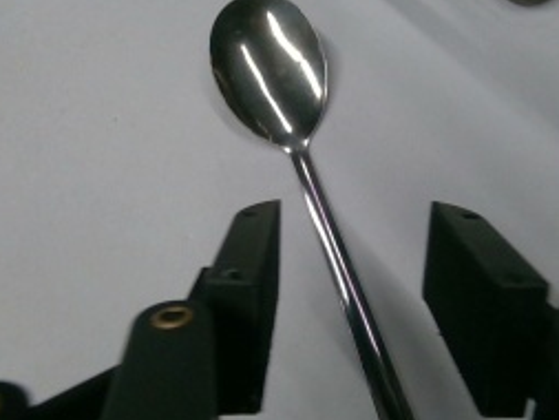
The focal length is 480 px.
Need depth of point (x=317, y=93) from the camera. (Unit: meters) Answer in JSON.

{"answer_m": 0.154}

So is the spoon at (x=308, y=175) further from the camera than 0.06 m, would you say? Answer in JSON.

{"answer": true}

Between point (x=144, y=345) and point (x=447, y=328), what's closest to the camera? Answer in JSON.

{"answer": "point (x=144, y=345)"}

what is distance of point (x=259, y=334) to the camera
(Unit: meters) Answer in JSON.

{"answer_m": 0.072}

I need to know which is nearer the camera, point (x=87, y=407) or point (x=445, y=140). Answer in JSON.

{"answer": "point (x=87, y=407)"}

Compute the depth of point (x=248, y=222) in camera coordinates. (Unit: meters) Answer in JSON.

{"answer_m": 0.090}

